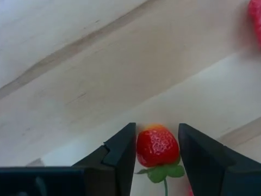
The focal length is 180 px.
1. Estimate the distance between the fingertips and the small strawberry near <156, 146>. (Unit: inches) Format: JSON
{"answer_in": 0.5}
